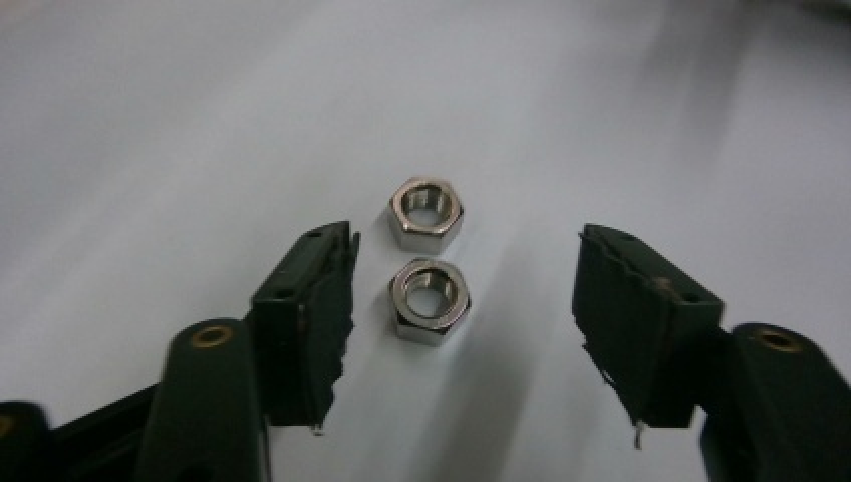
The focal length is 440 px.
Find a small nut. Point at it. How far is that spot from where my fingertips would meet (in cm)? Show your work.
Where the fingertips would meet: pixel (462, 270), depth ≈ 11.4 cm
Small nut: pixel (432, 276), depth ≈ 12.6 cm
Forward = object depth - fingertip depth = 12.6 - 11.4 = 1.2 cm
Right of the fingertips ≈ -0.8 cm
Down from the fingertips ≈ 0.3 cm
Straight-line distance = √(forward² + right² + down²) = √(1.2² + (-0.8)² + 0.3²) = 1.5 cm
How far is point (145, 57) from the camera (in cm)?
17.0
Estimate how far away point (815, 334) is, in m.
0.135
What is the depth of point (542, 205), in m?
0.150
